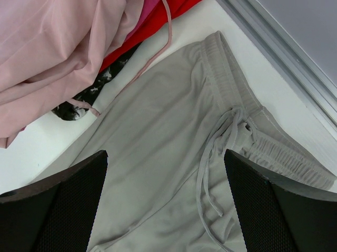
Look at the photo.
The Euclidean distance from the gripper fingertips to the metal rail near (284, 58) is 289 mm.
